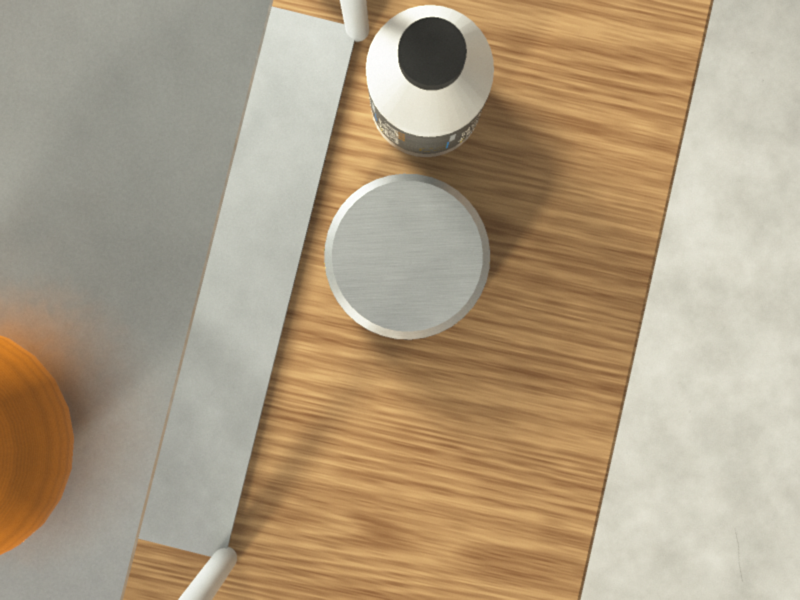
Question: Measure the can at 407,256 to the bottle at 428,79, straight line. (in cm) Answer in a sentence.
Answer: From the can at 407,256 to the bottle at 428,79 it is 12.6 centimetres.

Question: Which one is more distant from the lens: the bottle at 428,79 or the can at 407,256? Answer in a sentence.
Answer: From the camera's viewpoint, the farther of the bottle at 428,79 and the can at 407,256 is the can.

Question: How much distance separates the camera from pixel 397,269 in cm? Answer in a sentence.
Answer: Seen from the camera, pixel 397,269 lies at a depth of 68.1 centimetres.

